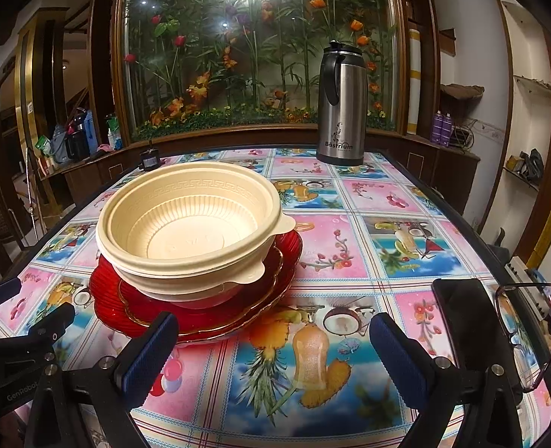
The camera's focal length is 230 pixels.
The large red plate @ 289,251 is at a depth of 21.7 cm.
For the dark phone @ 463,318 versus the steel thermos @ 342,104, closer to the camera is the dark phone.
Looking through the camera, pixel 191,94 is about 119.1 cm away.
